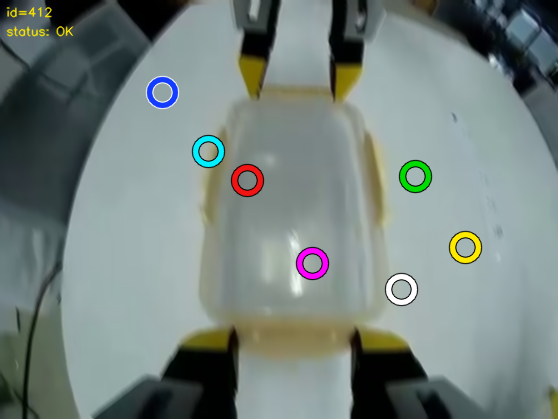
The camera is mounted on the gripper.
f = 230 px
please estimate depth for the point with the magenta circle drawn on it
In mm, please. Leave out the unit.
171
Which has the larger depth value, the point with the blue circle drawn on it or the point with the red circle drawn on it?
point with the blue circle drawn on it
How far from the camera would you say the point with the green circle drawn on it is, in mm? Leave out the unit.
246
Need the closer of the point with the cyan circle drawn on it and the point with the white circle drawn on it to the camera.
point with the white circle drawn on it
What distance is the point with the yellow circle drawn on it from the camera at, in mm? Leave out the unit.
216
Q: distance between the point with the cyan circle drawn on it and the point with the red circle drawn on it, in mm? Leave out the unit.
83
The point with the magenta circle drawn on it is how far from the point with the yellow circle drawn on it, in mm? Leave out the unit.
208
